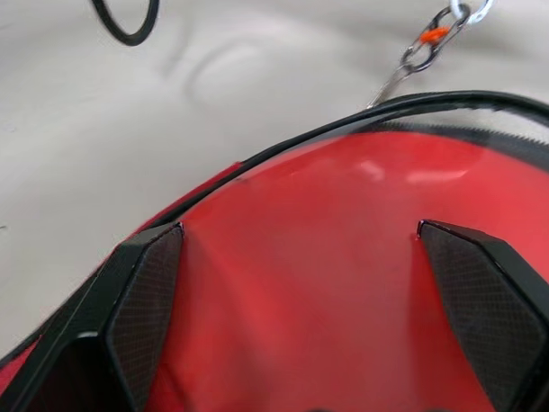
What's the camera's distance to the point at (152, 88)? 16.5 centimeters.
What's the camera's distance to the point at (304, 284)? 9.4 centimeters.
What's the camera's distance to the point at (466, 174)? 11.4 centimeters.
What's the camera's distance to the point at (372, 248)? 10.1 centimeters.
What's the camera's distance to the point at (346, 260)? 9.8 centimeters.
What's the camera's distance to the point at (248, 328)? 8.7 centimeters.
